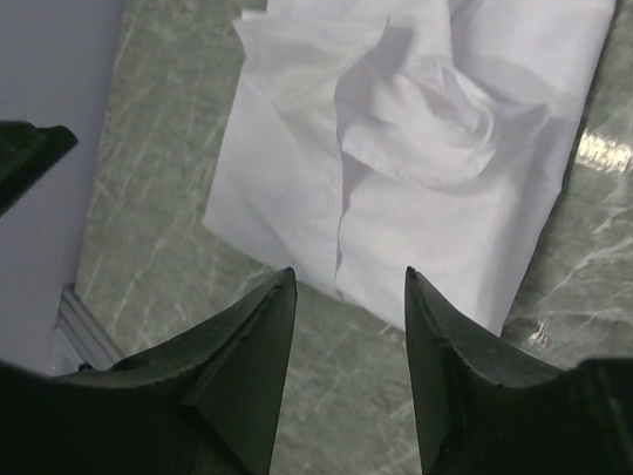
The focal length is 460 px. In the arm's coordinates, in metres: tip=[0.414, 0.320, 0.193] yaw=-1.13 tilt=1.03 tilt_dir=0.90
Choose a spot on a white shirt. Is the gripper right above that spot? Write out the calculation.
White shirt: at (414, 85)
Spot straight below the gripper: (510, 256)
Error right in the image ~ -0.052 m
Error up in the image ~ 0.104 m
Image right, in the arm's axes = (cos(yaw), sin(yaw)) = (cos(-1.13), sin(-1.13)) = (0.427, -0.904)
Image up, in the arm's axes = (-sin(yaw), cos(yaw)) = (0.904, 0.427)
Move = error right * image right + error up * image up = -0.052 * (0.427, -0.904) + 0.104 * (0.904, 0.427) = (0.072, 0.091) m
Target = tip + move = (0.414, 0.320) + (0.072, 0.091) = (0.486, 0.411) m
Length of the move = sqrt(0.072**2 + 0.091**2) = 0.116 m
Lined up (within 0.02 m)? 0.116 >= 0.02, so no
